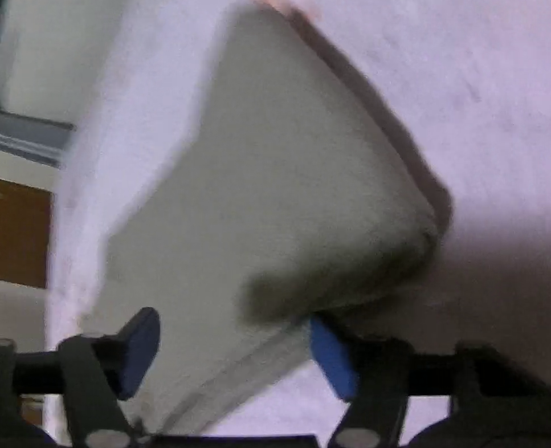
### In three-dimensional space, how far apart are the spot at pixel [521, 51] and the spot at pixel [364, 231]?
8.1 centimeters

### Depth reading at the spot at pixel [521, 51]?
11.3 centimeters

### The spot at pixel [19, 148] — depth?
163.5 centimeters

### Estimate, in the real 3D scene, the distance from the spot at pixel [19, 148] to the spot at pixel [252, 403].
188.8 centimeters

